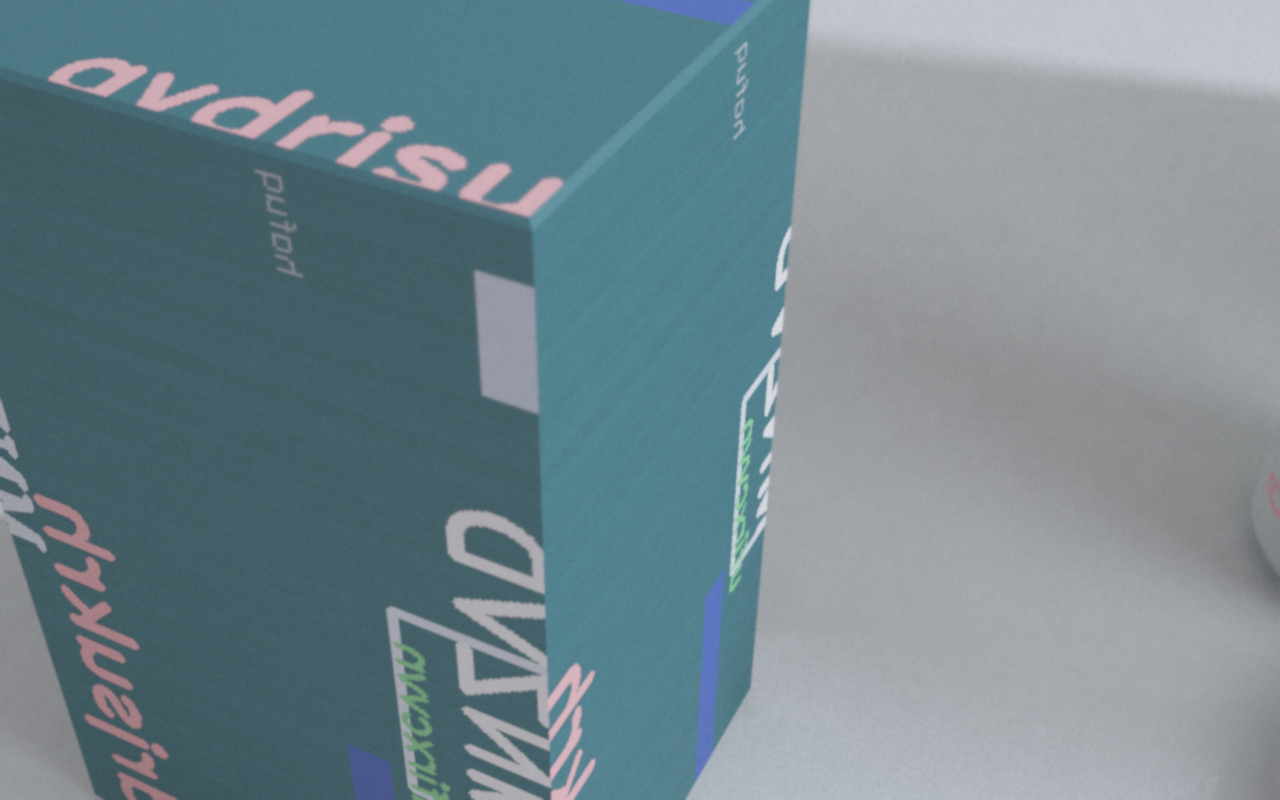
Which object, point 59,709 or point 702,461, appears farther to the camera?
point 59,709

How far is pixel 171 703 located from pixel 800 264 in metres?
0.19

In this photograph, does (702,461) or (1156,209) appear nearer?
(702,461)

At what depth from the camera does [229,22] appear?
0.16 meters

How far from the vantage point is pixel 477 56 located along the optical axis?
156mm

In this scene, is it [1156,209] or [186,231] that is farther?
[1156,209]

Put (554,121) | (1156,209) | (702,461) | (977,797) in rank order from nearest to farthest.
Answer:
(554,121)
(702,461)
(977,797)
(1156,209)

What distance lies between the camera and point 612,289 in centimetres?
15.2

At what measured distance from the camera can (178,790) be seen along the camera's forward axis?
22.2 cm

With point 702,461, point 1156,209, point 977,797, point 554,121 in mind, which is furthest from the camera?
point 1156,209

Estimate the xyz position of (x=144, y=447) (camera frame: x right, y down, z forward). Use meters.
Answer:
(-0.056, 0.005, 0.177)

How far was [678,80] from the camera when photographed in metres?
0.15

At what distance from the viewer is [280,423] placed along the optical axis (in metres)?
0.16

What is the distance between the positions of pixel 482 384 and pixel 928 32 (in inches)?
13.21

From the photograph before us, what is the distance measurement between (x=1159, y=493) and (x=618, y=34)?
17.6cm

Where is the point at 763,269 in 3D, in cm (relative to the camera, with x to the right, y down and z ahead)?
(1.5, -1.6, 19.4)

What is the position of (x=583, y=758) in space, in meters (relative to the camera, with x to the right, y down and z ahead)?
(-0.007, 0.043, 0.186)

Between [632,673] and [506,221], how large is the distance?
0.08 m

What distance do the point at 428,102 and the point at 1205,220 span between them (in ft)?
0.89

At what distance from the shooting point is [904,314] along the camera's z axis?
33.9 centimetres

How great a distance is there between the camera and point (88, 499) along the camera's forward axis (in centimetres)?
18.9

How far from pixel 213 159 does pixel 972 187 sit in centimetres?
26.7

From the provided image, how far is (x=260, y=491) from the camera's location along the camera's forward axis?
6.76 inches
